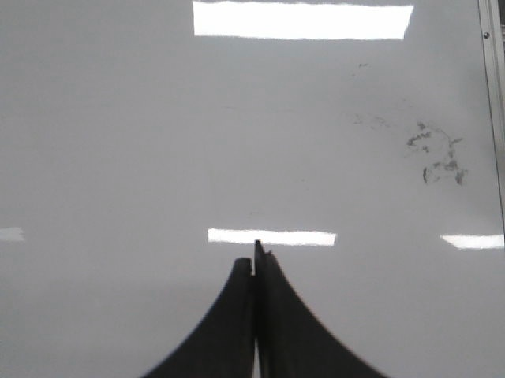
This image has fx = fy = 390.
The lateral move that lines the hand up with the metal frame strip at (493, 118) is 8.7 in right.
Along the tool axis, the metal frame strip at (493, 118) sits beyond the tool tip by 10.5 in.
